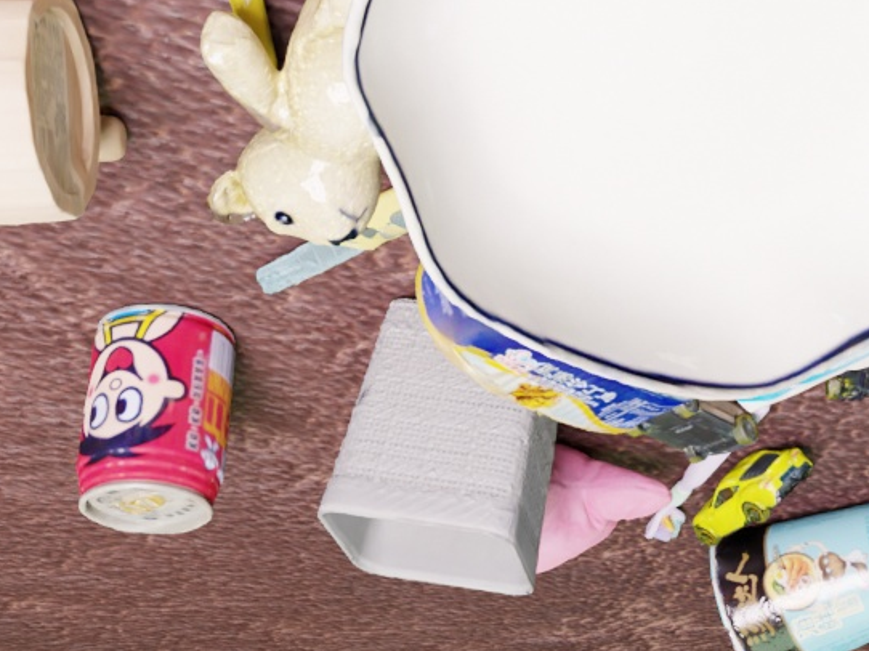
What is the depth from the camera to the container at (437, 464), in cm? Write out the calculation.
Edges: (413, 300), (371, 574)
Actual size across the line of sight ~ 13.1 cm
Size in the image = sqrt((413 - 371)**2 + (574 - 300)**2) = 277 px
Focal length ~ 1470 px
Depth = focal length * actual size / size in the image = 1470 * 13.1 / 277 = 69.5 cm
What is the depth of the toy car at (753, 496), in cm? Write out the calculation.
Edges: (702, 543), (799, 446)
Actual size across the line of sight ~ 8.2 cm
Size in the image = sqrt((799 - 702)**2 + (543 - 446)**2) = 137 px
Depth = focal length * actual size / size in the image = 1470 * 8.2 / 137 = 88.0 cm
